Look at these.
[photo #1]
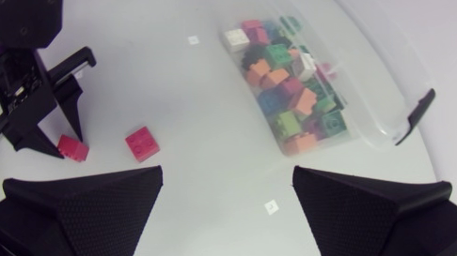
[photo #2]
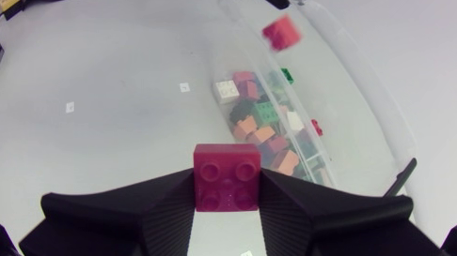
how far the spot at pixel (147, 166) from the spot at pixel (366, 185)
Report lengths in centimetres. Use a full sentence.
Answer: A straight line from the spot at pixel (147, 166) to the spot at pixel (366, 185) would be 41.8cm long.
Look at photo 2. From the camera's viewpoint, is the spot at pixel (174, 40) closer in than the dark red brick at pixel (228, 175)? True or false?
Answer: False.
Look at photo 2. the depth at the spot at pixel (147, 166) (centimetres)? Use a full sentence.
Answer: The spot at pixel (147, 166) lies at roughly 27.6cm from the camera.
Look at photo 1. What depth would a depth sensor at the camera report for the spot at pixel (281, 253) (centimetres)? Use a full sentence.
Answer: In camera coordinates, the spot at pixel (281, 253) has a depth of 24.2cm.
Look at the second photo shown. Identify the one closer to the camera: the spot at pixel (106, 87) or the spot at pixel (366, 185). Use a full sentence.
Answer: Of the spot at pixel (366, 185) and the spot at pixel (106, 87), the one nearer the lens is the spot at pixel (106, 87).
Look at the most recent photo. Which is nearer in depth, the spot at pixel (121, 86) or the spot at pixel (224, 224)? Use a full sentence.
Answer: Of the spot at pixel (224, 224) and the spot at pixel (121, 86), the one nearer the lens is the spot at pixel (224, 224).
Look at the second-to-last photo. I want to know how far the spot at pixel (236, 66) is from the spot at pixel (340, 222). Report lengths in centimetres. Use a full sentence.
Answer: The distance separating the spot at pixel (236, 66) and the spot at pixel (340, 222) is roughly 29.6cm.
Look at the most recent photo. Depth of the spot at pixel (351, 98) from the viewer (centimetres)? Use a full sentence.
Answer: The camera is separated from the spot at pixel (351, 98) by 47.9cm.
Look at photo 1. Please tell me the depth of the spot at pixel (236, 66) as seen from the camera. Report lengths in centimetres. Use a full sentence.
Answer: The distance from the camera to the spot at pixel (236, 66) is 32.7cm.
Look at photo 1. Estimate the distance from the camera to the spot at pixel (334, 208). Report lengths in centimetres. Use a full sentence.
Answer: The distance from the camera to the spot at pixel (334, 208) comes out to 6.6cm.
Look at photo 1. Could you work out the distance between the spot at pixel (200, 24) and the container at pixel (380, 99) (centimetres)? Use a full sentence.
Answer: In the real scene, the spot at pixel (200, 24) and the container at pixel (380, 99) are separated by 32.2cm, point to point.
